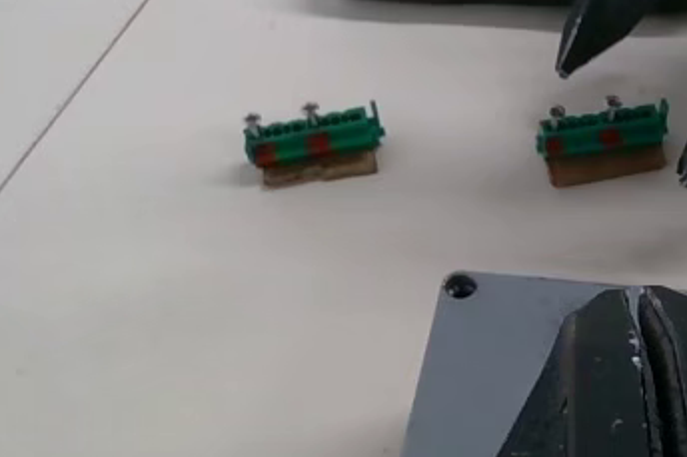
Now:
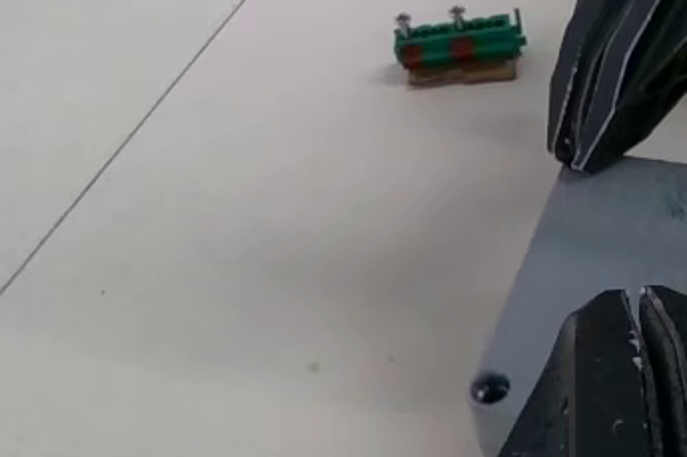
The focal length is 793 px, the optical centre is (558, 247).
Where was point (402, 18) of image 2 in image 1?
[251, 118]
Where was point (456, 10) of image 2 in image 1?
[309, 107]
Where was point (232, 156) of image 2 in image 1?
[68, 278]
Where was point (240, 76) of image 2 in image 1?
[71, 186]
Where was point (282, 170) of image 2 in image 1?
[129, 290]
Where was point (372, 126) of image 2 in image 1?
[227, 234]
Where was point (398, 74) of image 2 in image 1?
[251, 174]
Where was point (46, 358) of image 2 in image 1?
out of view
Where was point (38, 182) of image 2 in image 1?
out of view
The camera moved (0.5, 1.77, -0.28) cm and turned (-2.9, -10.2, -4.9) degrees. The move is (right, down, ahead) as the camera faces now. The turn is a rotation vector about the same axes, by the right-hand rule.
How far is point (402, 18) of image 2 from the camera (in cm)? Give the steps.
Same point in image 1: (251, 118)
Lens distortion: small
Without the rotation = (251, 118) rotated by (2.9, 10.2, 4.9) degrees = (415, 65)
Shift in y = 65 - 18 = 47 px
Pixels from centre = 65 - 247 = -182 px
Depth = (focal length · move down - pixels from centre · move ahead) / shift = (793 · 1.77 - (-182) · (-0.28)) / 47 = (1403.61 - 50.96) / 47 = 1352.65 / 47 = 28.8 cm
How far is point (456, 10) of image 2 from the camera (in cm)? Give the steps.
Same point in image 1: (309, 107)
Lens distortion: small
Without the rotation = (309, 107) rotated by (2.9, 10.2, 4.9) degrees = (469, 57)
Shift in y = 57 - 10 = 47 px
Pixels from centre = 57 - 247 = -190 px
Depth = (focal length · move down - pixels from centre · move ahead) / shift = (793 · 1.77 - (-190) · (-0.28)) / 47 = (1403.61 - 53.2) / 47 = 1350.41 / 47 = 28.7 cm
